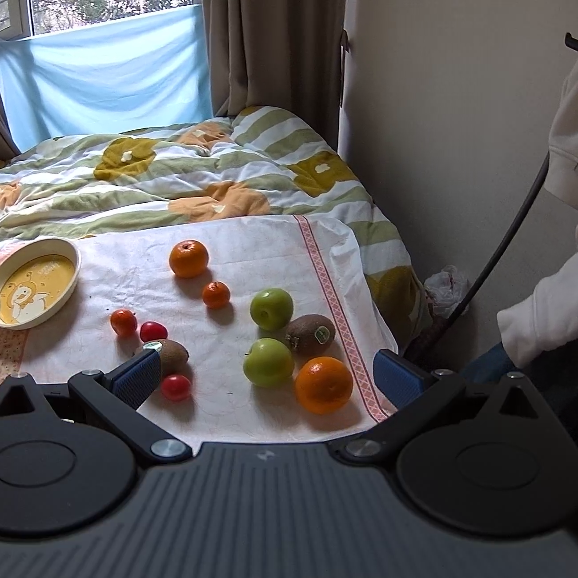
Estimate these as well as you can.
**Question:** How far is the striped quilt @ (260, 161) away from the red cherry tomato @ (152, 330) (centimeters)?
**Answer:** 77.4 centimetres

**Question:** teleop here, will the large orange @ (325, 382) fit between the pads at 4 centimetres open?
**Answer:** No

